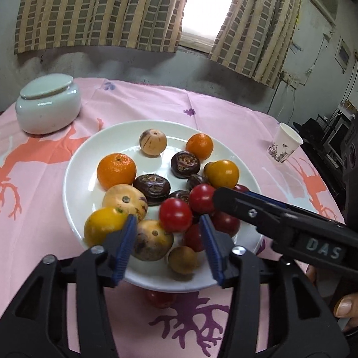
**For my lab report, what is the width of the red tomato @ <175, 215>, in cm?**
3.0 centimetres

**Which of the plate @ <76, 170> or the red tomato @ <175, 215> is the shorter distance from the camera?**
the red tomato

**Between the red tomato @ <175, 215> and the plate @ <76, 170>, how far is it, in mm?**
124 millimetres

